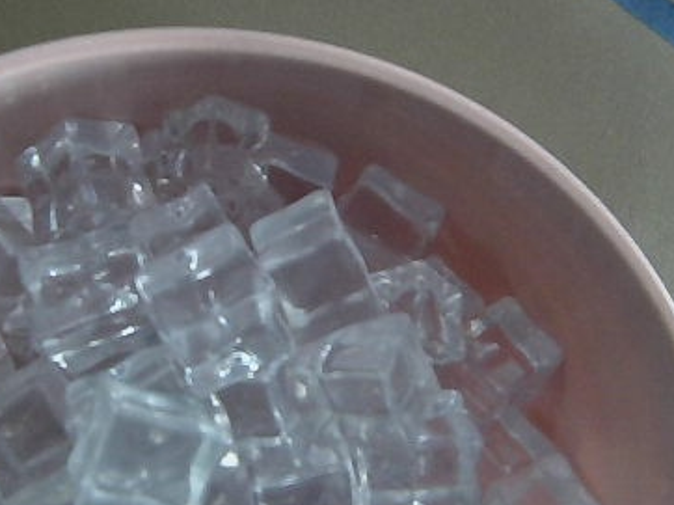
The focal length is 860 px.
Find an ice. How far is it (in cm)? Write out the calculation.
Pixel: (391, 220)
Edge pixels: (344, 198), (427, 250)
Size in the image = √((427 − 344)² + (250 − 198)²) = 98 px
Actual size ≈ 2.4 cm
Distance from the camera = focal length × actual size ÷ size in the image = 860 × 2.4 ÷ 98 = 21.1 cm
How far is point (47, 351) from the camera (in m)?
0.183
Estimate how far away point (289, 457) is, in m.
0.179
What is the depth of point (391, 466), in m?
0.185
